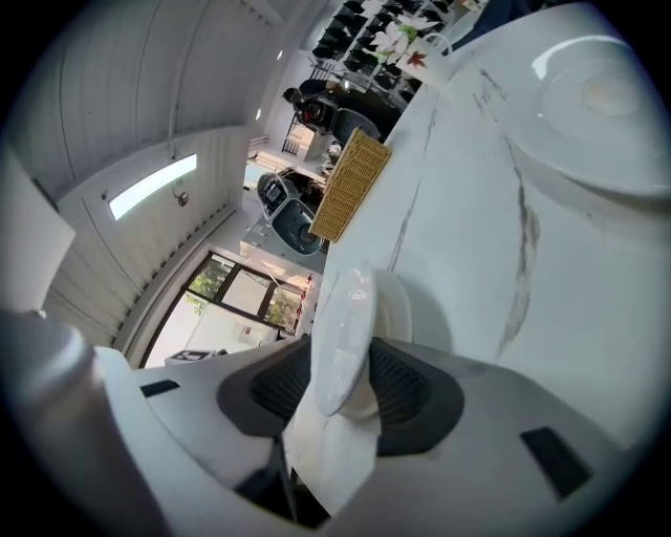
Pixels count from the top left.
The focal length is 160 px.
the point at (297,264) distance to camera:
2.79 meters
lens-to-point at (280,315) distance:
2.91 meters
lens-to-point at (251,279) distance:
3.02 meters
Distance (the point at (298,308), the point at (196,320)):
1.91 meters
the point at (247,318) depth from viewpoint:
2.55 meters
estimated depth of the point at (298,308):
3.11 meters
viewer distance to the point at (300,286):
3.26 meters
